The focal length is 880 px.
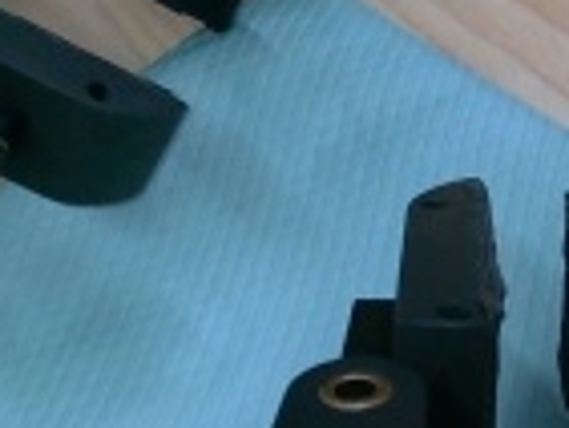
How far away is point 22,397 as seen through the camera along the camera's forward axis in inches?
5.88

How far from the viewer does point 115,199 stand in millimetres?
133

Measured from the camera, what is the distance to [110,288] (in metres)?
0.157

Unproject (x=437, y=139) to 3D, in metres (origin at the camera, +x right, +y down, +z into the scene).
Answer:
(0.028, -0.013, 0.155)

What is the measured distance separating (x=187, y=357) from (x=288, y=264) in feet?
0.072

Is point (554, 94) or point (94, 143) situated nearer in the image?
point (94, 143)

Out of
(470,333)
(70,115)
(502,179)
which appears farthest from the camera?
(502,179)

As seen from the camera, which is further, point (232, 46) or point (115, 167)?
point (232, 46)

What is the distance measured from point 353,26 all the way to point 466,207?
92 mm

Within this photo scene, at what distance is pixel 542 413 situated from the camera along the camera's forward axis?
0.352 ft

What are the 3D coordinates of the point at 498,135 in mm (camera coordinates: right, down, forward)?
(38, -14, 151)

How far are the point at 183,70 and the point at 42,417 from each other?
0.229 feet

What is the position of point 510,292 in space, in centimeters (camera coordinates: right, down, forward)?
(3.3, 1.2, 12.5)

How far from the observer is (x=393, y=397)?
0.224 feet

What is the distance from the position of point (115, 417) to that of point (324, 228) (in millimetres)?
45

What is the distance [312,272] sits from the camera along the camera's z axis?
0.484 feet

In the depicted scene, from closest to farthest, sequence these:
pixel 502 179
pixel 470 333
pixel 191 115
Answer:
1. pixel 470 333
2. pixel 502 179
3. pixel 191 115

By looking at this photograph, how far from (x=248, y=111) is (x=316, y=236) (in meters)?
0.031

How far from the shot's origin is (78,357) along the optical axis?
151 millimetres

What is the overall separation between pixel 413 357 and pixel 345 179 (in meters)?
0.086

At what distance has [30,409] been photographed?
5.81 inches

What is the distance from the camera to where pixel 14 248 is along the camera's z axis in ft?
0.547

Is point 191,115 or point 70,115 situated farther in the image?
point 191,115
